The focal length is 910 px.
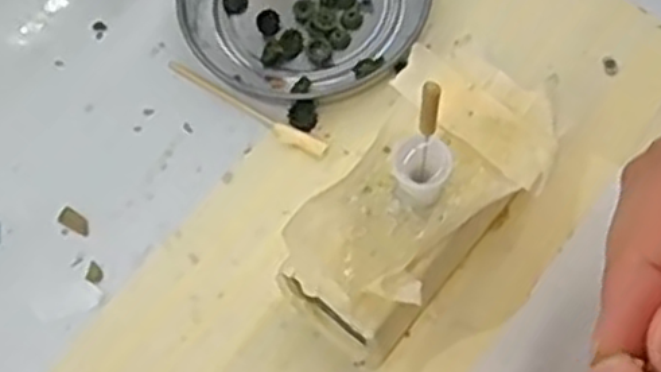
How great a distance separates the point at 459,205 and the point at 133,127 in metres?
0.111

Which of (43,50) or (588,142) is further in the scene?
(43,50)

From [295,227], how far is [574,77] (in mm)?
109

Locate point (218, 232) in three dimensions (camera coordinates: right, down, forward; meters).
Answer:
(-0.032, 0.013, 0.270)

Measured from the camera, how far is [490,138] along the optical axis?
0.236 metres

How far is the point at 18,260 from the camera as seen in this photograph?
10.76 inches

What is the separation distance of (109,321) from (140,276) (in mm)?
15

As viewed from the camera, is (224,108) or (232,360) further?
(224,108)

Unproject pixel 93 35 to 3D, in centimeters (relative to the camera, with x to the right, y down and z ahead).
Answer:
(-7.6, -4.9, 29.9)

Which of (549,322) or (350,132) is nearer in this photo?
(549,322)

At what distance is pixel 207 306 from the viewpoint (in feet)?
0.860

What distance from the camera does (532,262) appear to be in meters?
0.256

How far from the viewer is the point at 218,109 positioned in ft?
0.931

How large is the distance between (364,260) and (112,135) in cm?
10.1

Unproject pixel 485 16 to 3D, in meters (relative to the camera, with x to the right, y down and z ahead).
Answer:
(0.050, -0.054, 0.288)

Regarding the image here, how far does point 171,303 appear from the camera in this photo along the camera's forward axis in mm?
264

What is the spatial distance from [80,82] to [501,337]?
15.3cm

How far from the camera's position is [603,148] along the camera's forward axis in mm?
265

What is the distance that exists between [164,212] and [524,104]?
0.110 meters

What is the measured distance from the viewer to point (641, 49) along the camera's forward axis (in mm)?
277

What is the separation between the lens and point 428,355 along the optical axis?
24.9cm
